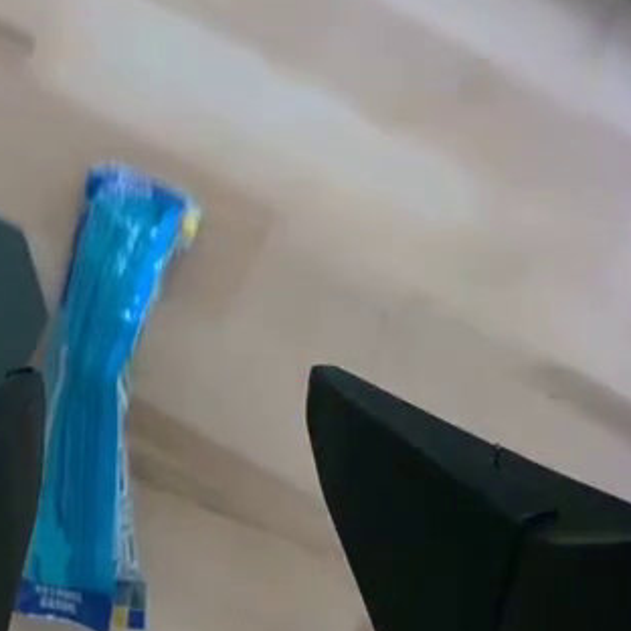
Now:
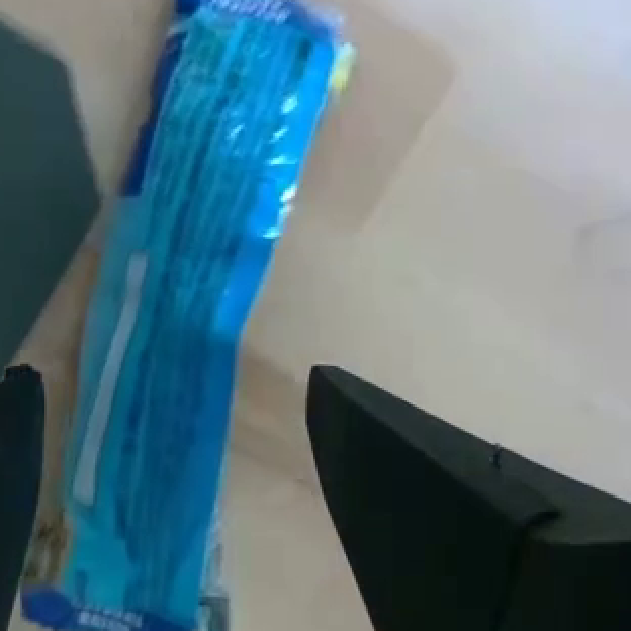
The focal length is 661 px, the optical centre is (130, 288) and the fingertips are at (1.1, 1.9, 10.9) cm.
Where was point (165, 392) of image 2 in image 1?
[79, 419]
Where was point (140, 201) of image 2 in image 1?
[67, 308]
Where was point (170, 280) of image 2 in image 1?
[81, 349]
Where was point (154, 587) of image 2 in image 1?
[85, 563]
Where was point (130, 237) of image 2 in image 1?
[61, 331]
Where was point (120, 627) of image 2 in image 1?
[68, 606]
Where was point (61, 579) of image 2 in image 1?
[26, 566]
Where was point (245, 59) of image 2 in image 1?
[126, 217]
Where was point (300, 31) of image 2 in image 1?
[155, 200]
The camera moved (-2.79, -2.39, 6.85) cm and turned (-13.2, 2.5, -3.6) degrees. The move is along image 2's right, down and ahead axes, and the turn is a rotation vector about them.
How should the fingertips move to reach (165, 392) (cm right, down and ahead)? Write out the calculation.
Same point in image 1: (79, 419)
Lens distortion: small
Corrected for the turn = (79, 419) rotated by (13.2, -2.5, 3.6) degrees = (48, 261)
Shift in y = 261 − 392 = -131 px
Pixels from centre = 261 − 288 = -27 px
Depth = (focal length × move down − pixels from centre × move ahead) / shift = (661 × (-2.39) − (-27) × 6.85) / (-131) = (-1579.79 − (-184.95)) / (-131) = -1394.84 / (-131) = 10.6 cm
Right of the camera = (x − centre x) × depth / focal length = (165 − 130) × 10.6 / 661 = 0.6 cm
Down from the camera = (y − centre y) × depth / focal length = (392 − 288) × 10.6 / 661 = 1.7 cm
From the fingertips = (right, down, depth) − fingertips = (0.6, 1.7, 10.6) − (1.1, 1.9, 10.9) = (-0.5, -0.2, -0.3) cm
If I closed now, would that point be between the fingertips? yes
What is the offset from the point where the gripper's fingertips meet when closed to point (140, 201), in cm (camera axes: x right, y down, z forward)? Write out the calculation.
Same point in image 1: (67, 308)
Lens distortion: small
Corrected for the turn = (67, 308) rotated by (13.2, -2.5, 3.6) degrees = (40, 149)
Shift in x = 40 − 140 = -100 px
Pixels from centre = 40 − 130 = -90 px
Depth = (focal length × move right − pixels from centre × move ahead) / shift = (661 × (-2.79) − (-90) × 6.85) / (-100) = (-1844.19 − (-616.5)) / (-100) = -1227.69 / (-100) = 12.3 cm
Right of the camera = (x − centre x) × depth / focal length = (140 − 130) × 12.3 / 661 = 0.2 cm
Down from the camera = (y − centre y) × depth / focal length = (201 − 288) × 12.3 / 661 = -1.6 cm
From the fingertips = (right, down, depth) − fingertips = (0.2, -1.6, 12.3) − (1.1, 1.9, 10.9) = (-0.9, -3.5, 1.4) cm
If I closed now, would that point be between the fingertips? no
